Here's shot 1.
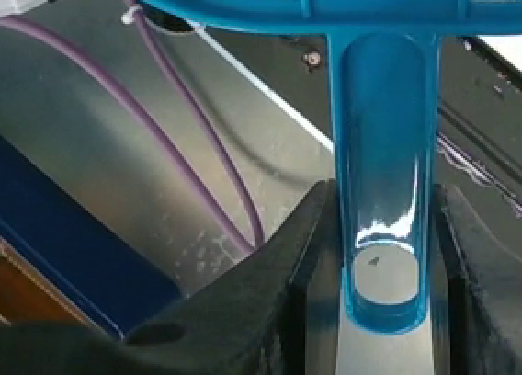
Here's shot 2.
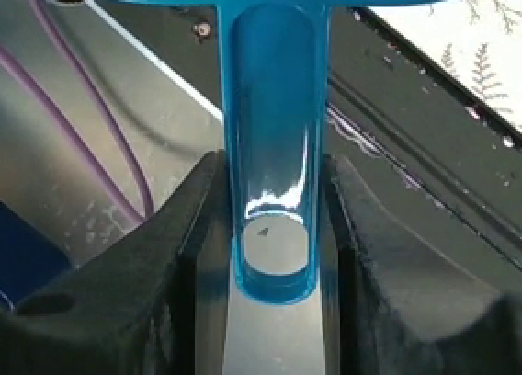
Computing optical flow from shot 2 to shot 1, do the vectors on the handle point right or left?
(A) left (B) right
B
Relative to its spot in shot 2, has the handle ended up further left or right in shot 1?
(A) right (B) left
A
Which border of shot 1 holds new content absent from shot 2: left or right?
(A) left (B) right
A
